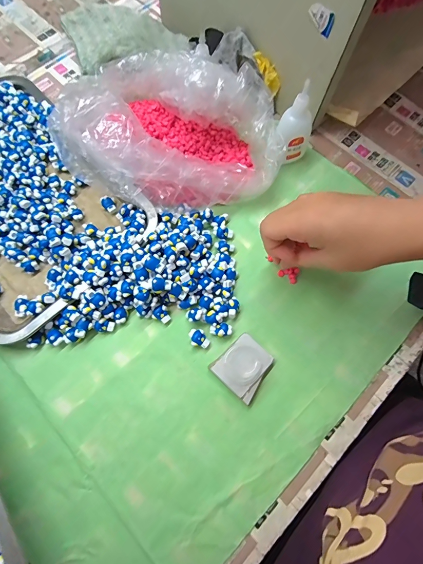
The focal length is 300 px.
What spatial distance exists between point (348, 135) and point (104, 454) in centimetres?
45.6

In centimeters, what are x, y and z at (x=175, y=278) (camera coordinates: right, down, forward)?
(-3.6, -0.3, 30.2)

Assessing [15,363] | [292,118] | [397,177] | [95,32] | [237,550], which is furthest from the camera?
[95,32]

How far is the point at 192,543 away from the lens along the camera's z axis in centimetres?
24.9

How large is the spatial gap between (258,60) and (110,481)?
0.47 metres

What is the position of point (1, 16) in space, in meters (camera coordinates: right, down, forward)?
(-0.317, -0.400, 0.453)

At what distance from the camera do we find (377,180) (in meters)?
0.36

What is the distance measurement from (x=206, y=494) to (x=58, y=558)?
130 mm

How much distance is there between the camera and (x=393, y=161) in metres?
0.38

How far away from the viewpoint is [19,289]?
0.32 meters

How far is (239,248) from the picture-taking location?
13.28 inches

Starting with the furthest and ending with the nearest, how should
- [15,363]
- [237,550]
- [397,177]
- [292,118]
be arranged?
1. [397,177]
2. [292,118]
3. [15,363]
4. [237,550]

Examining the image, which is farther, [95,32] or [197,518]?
[95,32]

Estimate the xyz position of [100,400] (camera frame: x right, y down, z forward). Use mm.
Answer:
(-104, 111, 282)

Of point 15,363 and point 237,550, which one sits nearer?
point 237,550

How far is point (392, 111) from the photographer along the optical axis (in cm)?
40.4

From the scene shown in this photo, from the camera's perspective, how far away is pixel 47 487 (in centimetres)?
26.0

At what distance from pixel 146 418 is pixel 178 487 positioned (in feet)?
0.21

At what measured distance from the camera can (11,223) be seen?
0.33m

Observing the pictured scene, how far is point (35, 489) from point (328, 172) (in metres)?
0.45

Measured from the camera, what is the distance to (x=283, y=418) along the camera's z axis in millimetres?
277

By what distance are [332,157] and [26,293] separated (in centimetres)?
39.3

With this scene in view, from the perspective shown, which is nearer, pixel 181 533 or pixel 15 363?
pixel 181 533
